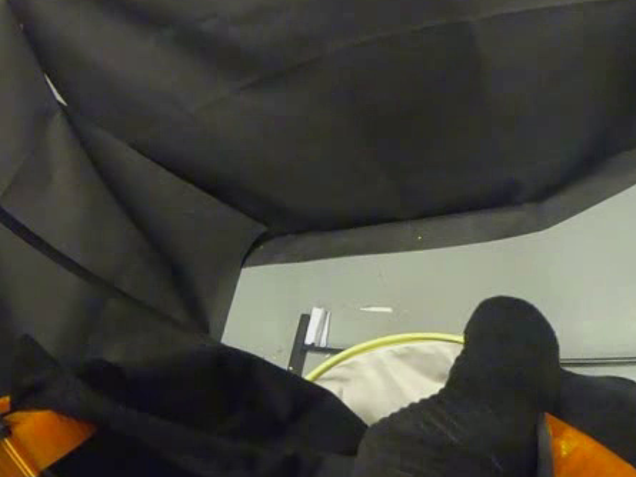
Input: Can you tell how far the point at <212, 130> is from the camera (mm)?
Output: I'd estimate 937 millimetres.
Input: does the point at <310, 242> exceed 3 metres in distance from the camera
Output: No.
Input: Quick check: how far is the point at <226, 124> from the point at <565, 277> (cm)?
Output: About 77.7 centimetres apart.
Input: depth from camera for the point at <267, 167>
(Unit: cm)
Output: That's 98.4 centimetres.
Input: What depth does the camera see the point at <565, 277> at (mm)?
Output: Depth: 805 millimetres.
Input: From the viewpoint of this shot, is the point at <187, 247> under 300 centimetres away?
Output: Yes.
